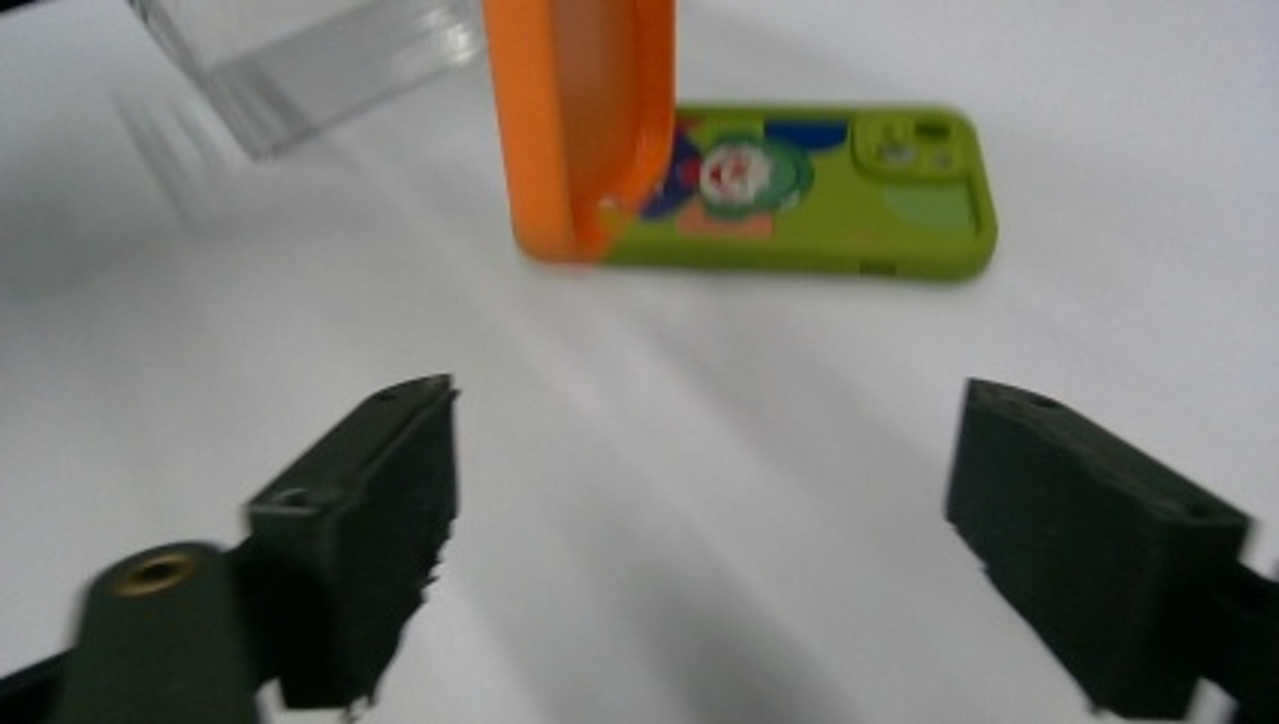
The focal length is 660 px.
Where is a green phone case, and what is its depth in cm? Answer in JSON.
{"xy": [825, 188], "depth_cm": 21.2}
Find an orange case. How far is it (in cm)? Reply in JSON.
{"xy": [580, 52], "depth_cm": 18.6}
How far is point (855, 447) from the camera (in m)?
0.17
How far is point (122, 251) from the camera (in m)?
0.25
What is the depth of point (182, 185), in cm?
27.2
